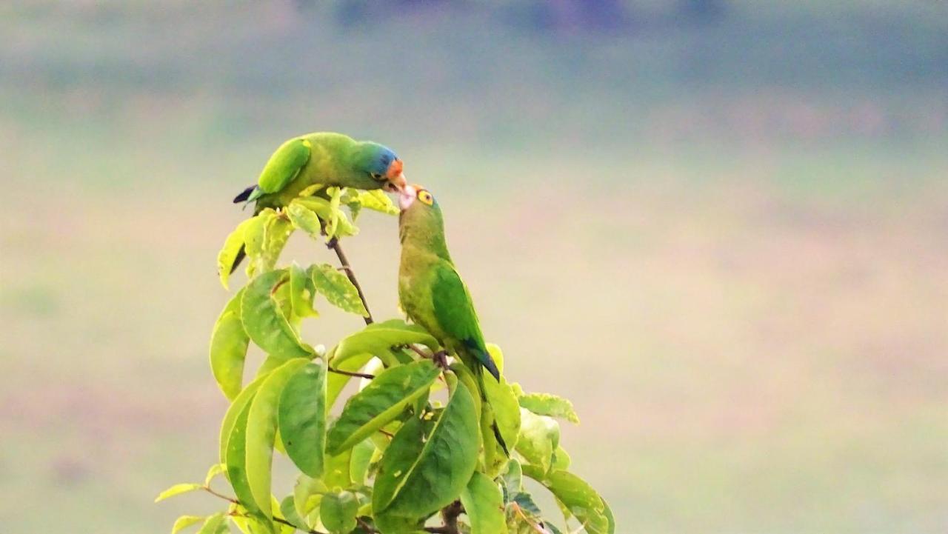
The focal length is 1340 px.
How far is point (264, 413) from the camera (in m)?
1.024
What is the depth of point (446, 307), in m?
1.095
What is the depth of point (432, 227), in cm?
112.0
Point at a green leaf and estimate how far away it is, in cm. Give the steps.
Position in the image: (266, 432)
Edge pixels: (264, 514), (277, 368)
Apparent span = √((277 − 264)² + (514 − 368)²) = 147 px
Physical span ≈ 11.2 cm
Depth = focal length × physical span ÷ apparent span = 1340 × 11.2 ÷ 147 = 102.1 cm
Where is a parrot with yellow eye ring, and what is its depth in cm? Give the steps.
Position in the image: (438, 287)
Edge pixels: (402, 189), (508, 455)
Apparent span = √((508 − 402)² + (455 − 189)²) = 286 px
Physical span ≈ 23.6 cm
Depth = focal length × physical span ÷ apparent span = 1340 × 23.6 ÷ 286 = 110.6 cm
